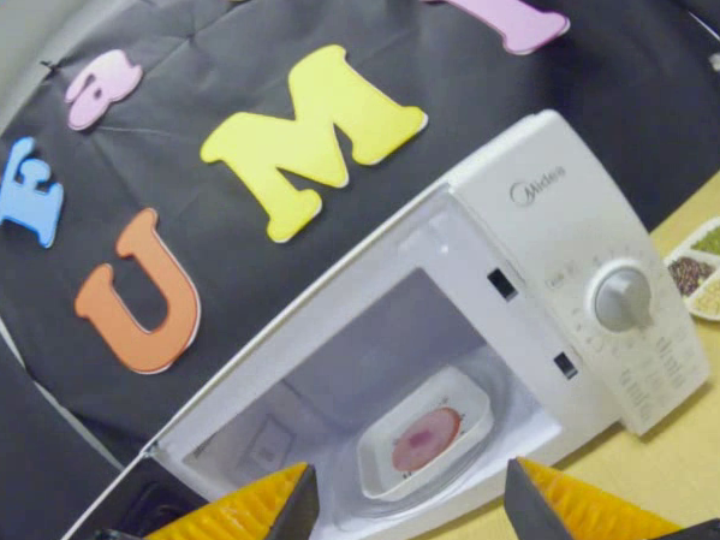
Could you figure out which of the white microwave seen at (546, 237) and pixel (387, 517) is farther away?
Pixel (387, 517)
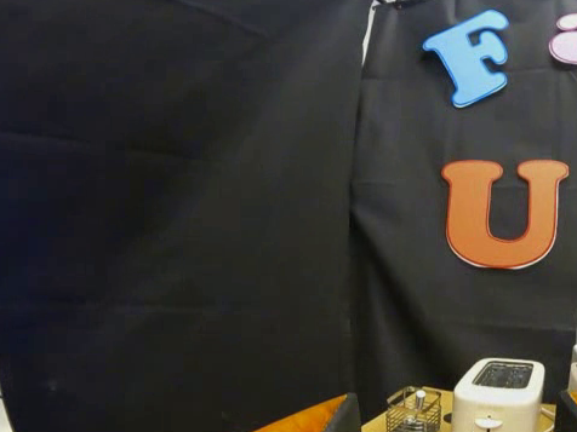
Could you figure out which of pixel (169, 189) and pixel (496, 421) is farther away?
Pixel (169, 189)
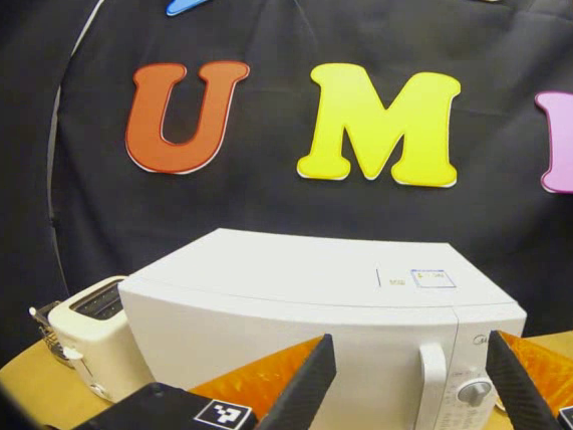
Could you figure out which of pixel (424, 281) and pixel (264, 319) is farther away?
Pixel (424, 281)
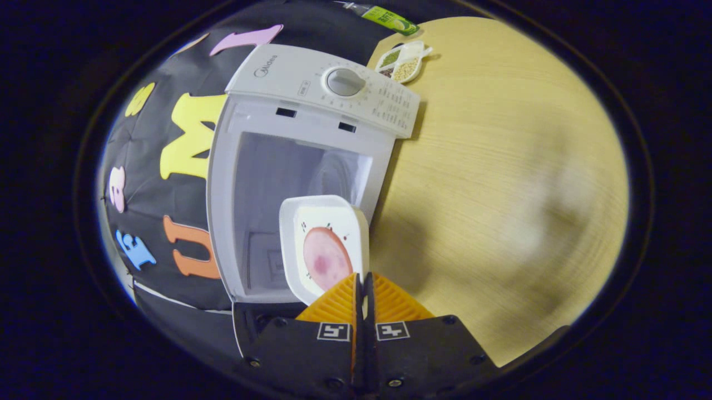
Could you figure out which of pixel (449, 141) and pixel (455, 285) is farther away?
Pixel (449, 141)
